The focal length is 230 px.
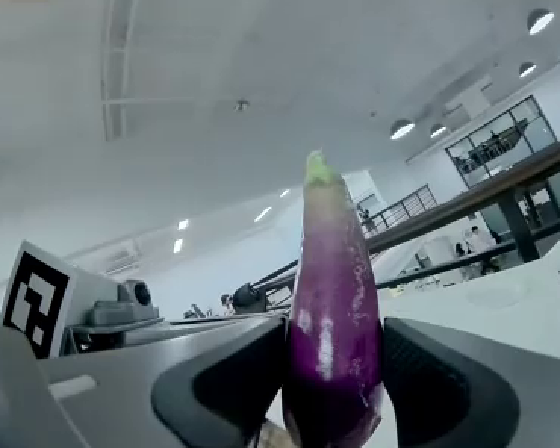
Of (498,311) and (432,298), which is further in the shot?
(432,298)

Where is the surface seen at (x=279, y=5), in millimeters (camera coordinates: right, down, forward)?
(-166, -2615, 2138)

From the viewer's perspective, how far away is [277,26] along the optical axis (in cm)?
240.9

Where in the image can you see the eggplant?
[333,341]

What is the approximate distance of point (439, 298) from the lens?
2.063 feet

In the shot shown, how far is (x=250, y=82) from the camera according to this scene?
3146 mm

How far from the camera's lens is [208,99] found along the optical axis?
3168 mm

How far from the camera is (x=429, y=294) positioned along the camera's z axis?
0.710m

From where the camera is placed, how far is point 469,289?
1.792 ft

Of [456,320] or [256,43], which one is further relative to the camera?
[256,43]

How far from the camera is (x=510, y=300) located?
368 mm

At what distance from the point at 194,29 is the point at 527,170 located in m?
3.214

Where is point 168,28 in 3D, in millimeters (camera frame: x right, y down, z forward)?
(-1352, -2082, 2015)

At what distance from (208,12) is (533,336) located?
3.383 m

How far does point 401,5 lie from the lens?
2.304 meters

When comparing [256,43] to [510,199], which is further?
[256,43]

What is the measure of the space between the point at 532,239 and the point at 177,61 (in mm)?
3546

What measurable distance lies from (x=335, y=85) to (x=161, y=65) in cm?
289.5
